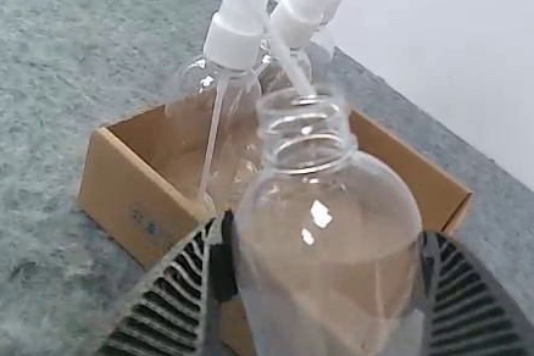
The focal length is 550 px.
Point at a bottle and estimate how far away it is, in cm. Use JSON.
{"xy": [327, 221], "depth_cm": 11.4}
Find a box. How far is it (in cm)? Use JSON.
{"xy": [129, 200], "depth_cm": 25.2}
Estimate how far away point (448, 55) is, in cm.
48.0
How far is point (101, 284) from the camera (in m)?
0.254
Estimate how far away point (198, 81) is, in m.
0.257
